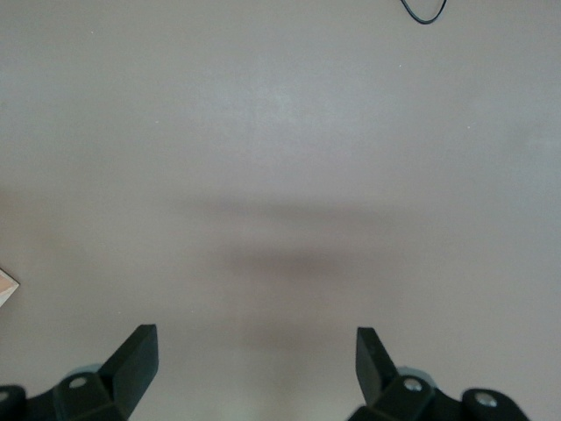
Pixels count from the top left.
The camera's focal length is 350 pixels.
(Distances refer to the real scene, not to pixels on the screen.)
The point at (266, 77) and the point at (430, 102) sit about 26 cm from each other.
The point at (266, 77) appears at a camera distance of 53 cm.
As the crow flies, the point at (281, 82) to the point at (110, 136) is 28 cm.
